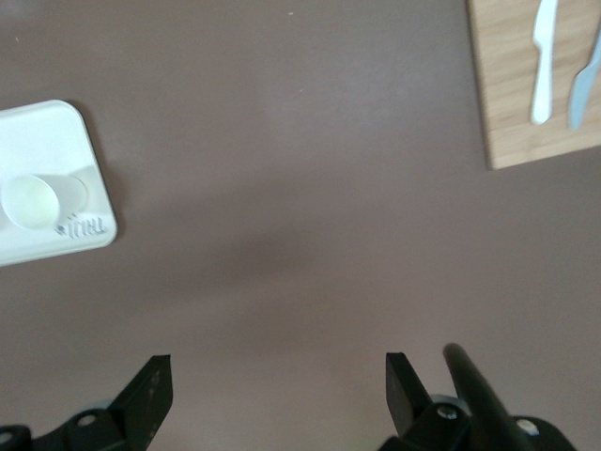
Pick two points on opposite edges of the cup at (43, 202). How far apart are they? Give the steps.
Actual size ≈ 7.4 cm
Edges: (43, 175), (43, 228)
Size in the image = 228 - 175 = 53 px
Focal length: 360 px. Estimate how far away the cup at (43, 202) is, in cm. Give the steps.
Depth = focal length × actual size / size in the image = 360 × 7.4 / 53 = 50.3 cm
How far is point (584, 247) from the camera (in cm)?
54.6
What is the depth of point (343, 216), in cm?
55.0
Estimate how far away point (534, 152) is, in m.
0.503
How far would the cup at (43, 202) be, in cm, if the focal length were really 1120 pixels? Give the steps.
Depth = focal length × actual size / size in the image = 1120 × 7.4 / 53 = 156.4 cm
